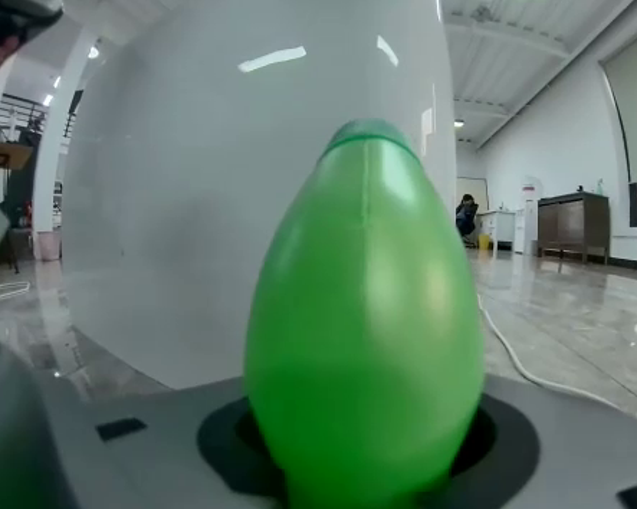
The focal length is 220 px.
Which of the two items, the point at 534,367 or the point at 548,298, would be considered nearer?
the point at 534,367

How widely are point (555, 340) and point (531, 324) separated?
0.100 meters

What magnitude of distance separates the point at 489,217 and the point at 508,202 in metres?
0.570

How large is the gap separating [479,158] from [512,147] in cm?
124.1

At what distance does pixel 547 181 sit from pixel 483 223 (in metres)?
1.732

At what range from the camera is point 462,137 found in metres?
4.393

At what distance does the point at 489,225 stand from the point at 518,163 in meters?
1.433

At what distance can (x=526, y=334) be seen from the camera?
32.8 centimetres

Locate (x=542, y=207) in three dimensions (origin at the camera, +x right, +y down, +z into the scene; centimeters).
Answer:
(288.6, -64.2, 187.4)

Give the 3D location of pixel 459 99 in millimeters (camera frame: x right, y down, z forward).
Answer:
(2683, -3185, 3213)

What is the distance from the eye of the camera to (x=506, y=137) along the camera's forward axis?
3.211 metres

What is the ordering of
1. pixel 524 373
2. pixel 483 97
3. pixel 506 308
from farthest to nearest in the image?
pixel 483 97, pixel 506 308, pixel 524 373

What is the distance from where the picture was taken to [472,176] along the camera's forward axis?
174.00 inches

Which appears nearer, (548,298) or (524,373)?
(524,373)

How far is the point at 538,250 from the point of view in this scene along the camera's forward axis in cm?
205.5

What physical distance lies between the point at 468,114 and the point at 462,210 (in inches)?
85.74

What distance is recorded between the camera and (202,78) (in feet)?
0.751

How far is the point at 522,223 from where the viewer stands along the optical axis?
105.52 inches

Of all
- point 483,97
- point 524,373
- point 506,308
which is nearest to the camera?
point 524,373

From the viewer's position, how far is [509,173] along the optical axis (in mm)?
3274

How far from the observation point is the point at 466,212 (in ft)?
13.386

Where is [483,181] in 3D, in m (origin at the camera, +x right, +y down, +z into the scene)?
(4.092, -1.893, 4.310)
